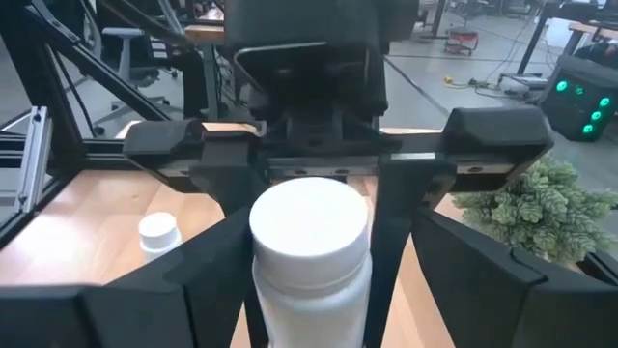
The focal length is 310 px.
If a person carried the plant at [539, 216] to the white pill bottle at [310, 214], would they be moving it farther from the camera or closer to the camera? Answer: closer
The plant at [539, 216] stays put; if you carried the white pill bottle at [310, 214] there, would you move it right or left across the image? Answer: right
